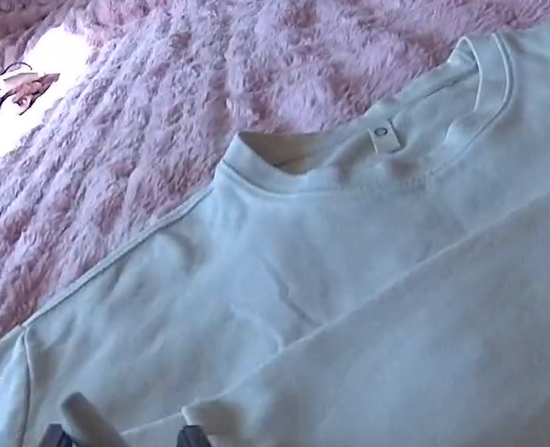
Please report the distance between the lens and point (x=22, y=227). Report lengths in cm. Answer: 51.7
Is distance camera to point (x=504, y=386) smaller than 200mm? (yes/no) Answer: yes
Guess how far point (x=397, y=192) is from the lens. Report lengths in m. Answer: 0.272
